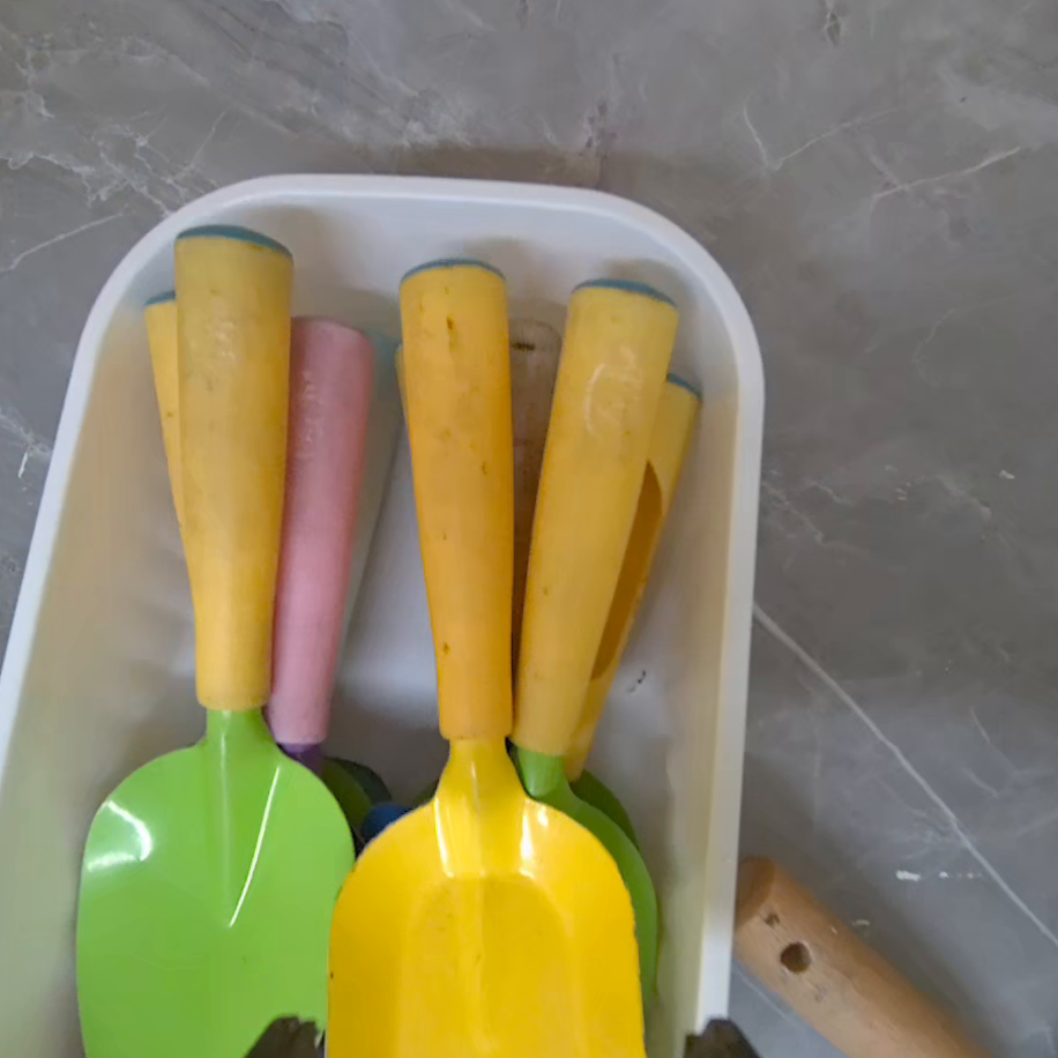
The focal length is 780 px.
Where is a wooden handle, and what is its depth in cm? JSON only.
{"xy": [844, 991], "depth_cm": 18.3}
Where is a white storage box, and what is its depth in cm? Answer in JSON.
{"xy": [97, 707], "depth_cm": 20.2}
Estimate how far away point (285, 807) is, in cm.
19.7
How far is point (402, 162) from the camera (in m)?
0.272
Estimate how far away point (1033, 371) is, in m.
0.241
